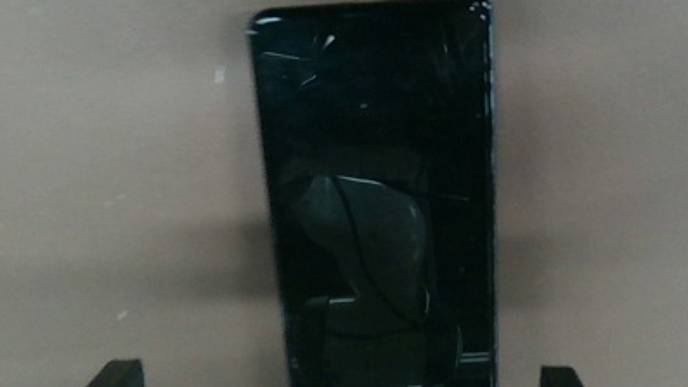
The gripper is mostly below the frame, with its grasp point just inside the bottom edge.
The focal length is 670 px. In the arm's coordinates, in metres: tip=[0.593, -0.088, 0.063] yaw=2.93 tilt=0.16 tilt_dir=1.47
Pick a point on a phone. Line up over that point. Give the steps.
Phone: pixel (376, 219)
Spot straight below the gripper: (353, 296)
Gap right in the picture ≈ 0.008 m
Gap up in the picture ≈ 0.025 m
Picture right, in the arm's axes = (cos(yaw), sin(yaw)) = (cos(2.93), sin(2.93)) = (-0.978, 0.210)
Picture up, in the arm's axes = (-sin(yaw), cos(yaw)) = (-0.210, -0.978)
Move = gap right × picture right + gap up × picture up = 0.008 × (-0.978, 0.210) + 0.025 × (-0.210, -0.978) = (-0.013, -0.023) m
Goal = tip + move = (0.593, -0.088) + (-0.013, -0.023) = (0.580, -0.111) m
Length of the move = √((-0.013)² + (-0.023)²) = 0.026 m
Lined up already (within 0.02 m)? 0.026 ≥ 0.02, so no
